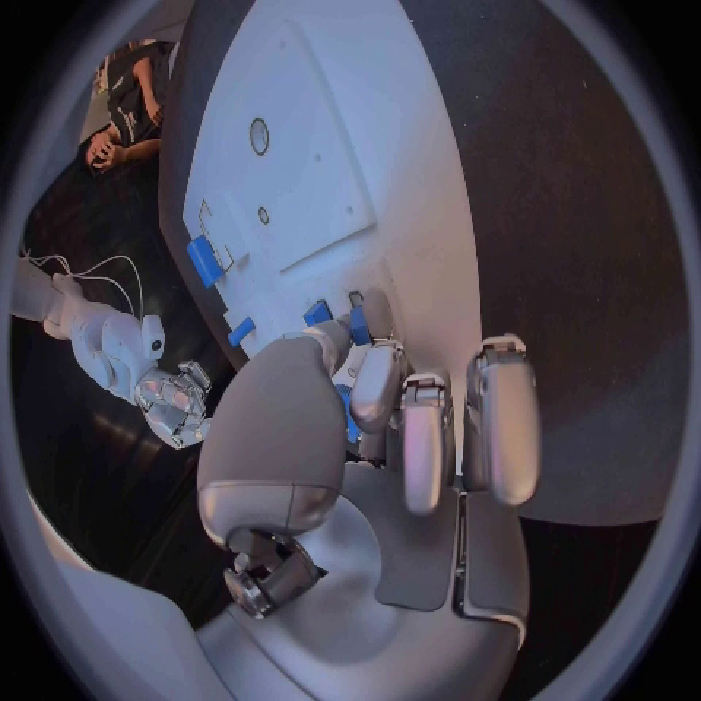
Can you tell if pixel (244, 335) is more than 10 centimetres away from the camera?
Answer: yep
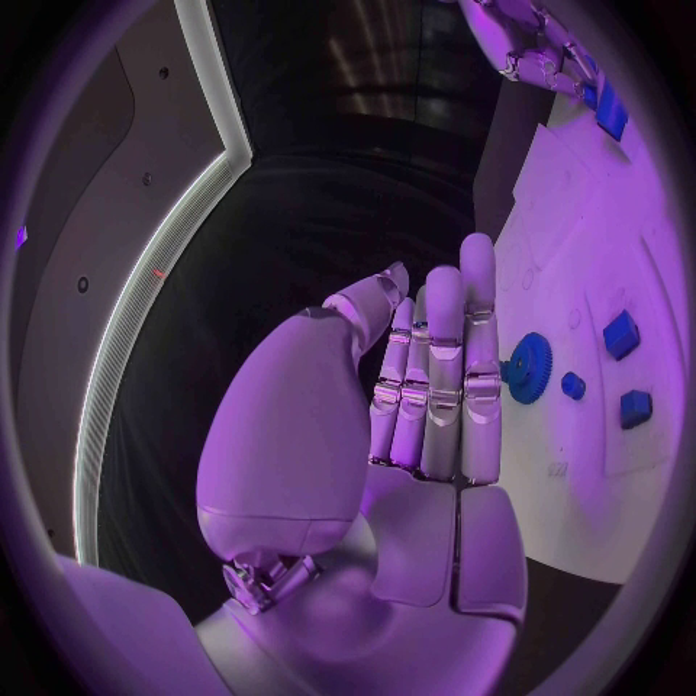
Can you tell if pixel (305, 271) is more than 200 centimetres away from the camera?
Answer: nope
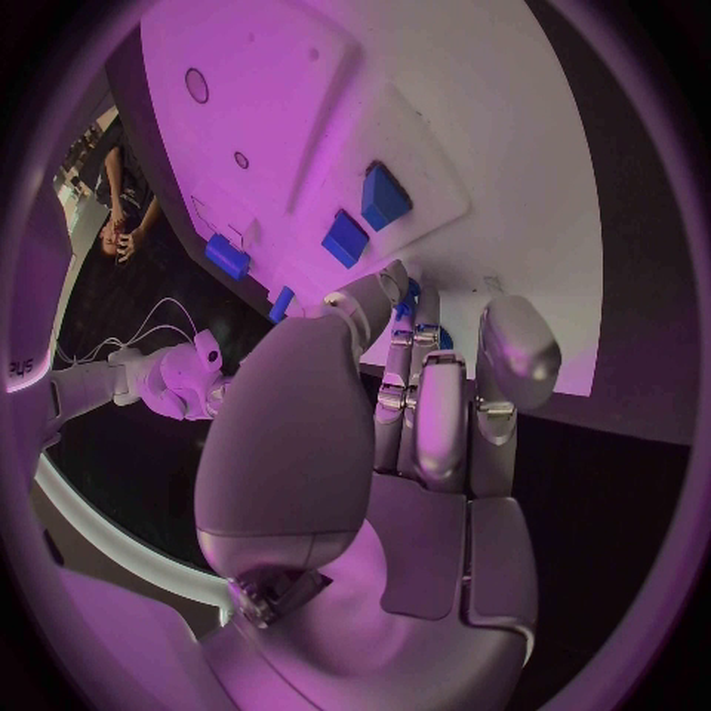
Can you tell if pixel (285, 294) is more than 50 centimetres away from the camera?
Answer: nope
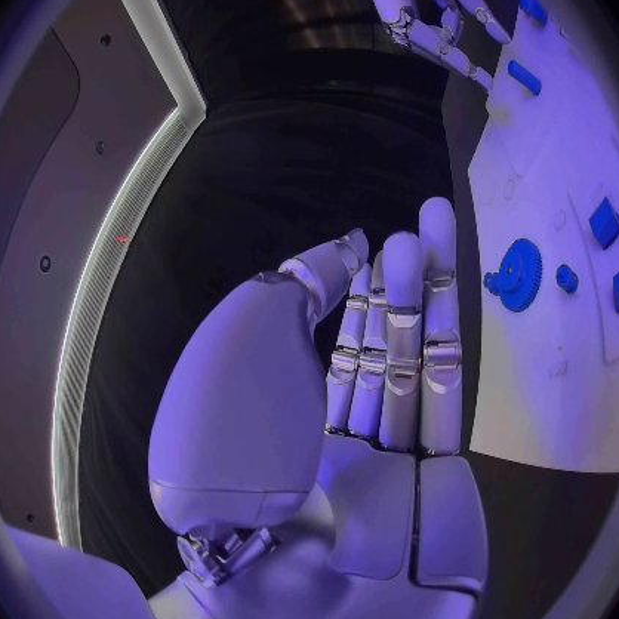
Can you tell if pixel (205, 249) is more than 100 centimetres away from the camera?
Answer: nope
